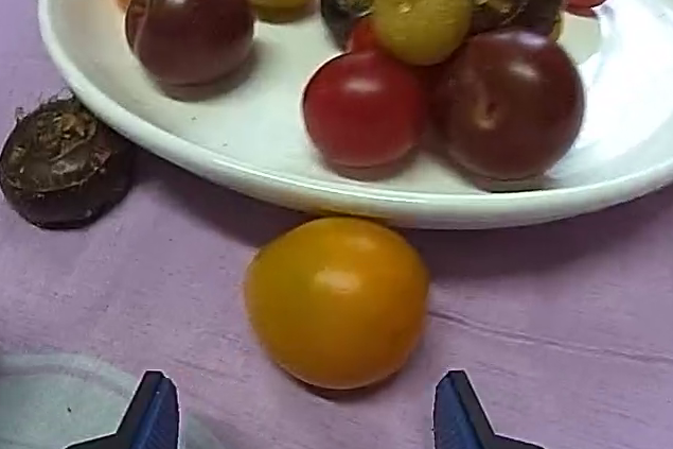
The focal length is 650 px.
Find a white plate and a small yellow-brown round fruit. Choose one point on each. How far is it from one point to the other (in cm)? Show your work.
White plate: pixel (666, 62), depth: about 20.8 cm
Small yellow-brown round fruit: pixel (419, 14), depth: about 15.0 cm
Gap in the image plane: about 10.4 cm
Depth gap = 20.8 - 15.0 = 5.8 cm
Total distance = sqrt(gap in the image plane^2 + depth gap^2) = sqrt(10.4^2 + 5.8^2) = 11.9 cm
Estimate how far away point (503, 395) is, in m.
0.145
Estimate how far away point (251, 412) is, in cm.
14.4
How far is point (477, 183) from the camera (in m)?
0.173
